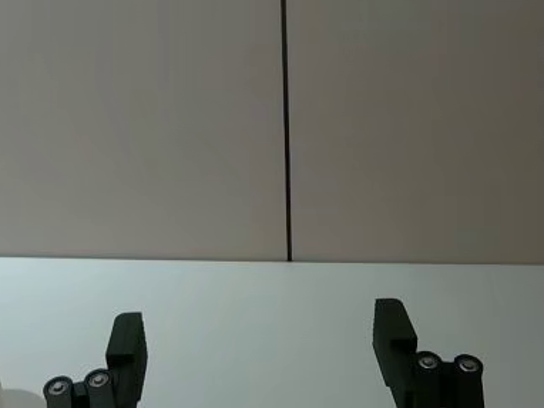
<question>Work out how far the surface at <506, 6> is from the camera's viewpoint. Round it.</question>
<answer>42 centimeters</answer>
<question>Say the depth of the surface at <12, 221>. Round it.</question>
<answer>56 centimeters</answer>
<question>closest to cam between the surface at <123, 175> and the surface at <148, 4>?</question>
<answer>the surface at <148, 4></answer>
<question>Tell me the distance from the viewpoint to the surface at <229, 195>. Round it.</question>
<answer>53 centimeters</answer>
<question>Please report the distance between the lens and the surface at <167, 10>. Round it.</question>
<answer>44 centimeters</answer>
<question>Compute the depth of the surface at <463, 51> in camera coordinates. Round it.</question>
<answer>44 centimeters</answer>
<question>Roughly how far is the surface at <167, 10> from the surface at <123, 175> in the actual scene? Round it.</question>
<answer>17 centimeters</answer>
